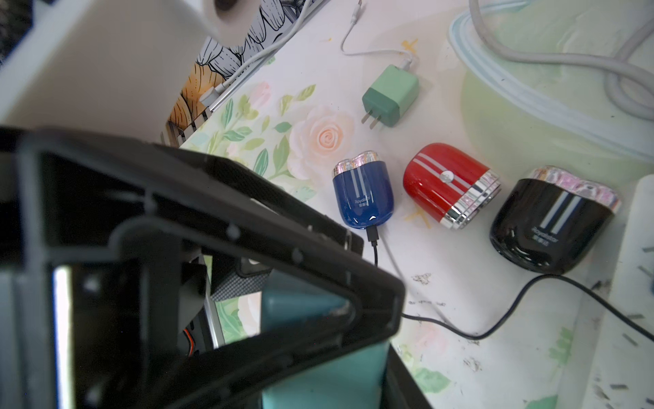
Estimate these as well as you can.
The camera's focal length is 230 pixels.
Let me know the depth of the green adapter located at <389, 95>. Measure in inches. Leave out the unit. 9.3
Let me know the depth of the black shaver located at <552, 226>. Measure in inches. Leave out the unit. 6.2
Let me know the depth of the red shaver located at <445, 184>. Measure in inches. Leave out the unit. 7.5
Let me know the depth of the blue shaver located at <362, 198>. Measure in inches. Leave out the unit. 8.5
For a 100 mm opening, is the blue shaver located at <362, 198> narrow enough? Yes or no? yes
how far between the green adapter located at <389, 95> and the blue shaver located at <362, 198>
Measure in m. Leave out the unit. 0.106
